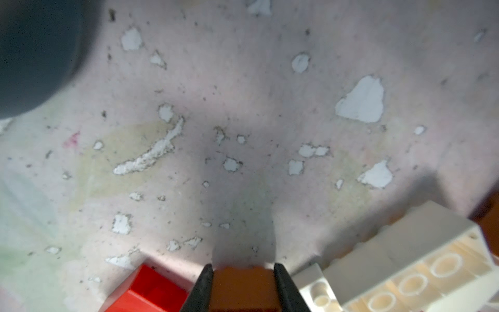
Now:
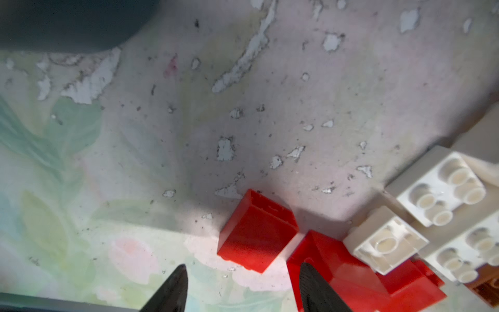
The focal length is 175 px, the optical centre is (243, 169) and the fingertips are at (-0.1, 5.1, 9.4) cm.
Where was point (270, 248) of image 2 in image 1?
out of view
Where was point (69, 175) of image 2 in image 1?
out of view
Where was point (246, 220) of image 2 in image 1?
[122, 303]
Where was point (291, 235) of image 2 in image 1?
out of view
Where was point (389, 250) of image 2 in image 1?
out of view
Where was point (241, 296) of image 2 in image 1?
out of view
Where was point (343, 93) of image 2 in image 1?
[239, 205]
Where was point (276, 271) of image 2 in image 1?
out of view
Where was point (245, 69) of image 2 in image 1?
[149, 163]
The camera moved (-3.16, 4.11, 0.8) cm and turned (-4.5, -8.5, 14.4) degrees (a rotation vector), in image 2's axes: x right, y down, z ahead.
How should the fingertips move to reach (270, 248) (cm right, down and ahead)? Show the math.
Same point in image 1: out of view, so can't triangulate
Depth by eye ~ 9.7 cm
Right of the camera ~ 1.5 cm
Down from the camera ~ 4.0 cm
From the fingertips = (right, down, depth) - fingertips = (1.5, 4.0, 9.7) - (-0.1, 5.1, 9.4) = (1.6, -1.1, 0.3) cm
Would closing now pinch that exact spot? maybe
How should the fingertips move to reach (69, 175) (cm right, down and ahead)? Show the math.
Same point in image 1: out of view, so can't triangulate
Depth by eye ~ 9.7 cm
Right of the camera = (x - centre x) * depth / focal length = (69 - 243) * 9.7 / 175 = -9.6 cm
Down from the camera = (y - centre y) * depth / focal length = (175 - 169) * 9.7 / 175 = 0.3 cm
From the fingertips = (right, down, depth) - fingertips = (-9.6, 0.3, 9.7) - (-0.1, 5.1, 9.4) = (-9.5, -4.8, 0.3) cm
Would closing now pinch that exact spot? no
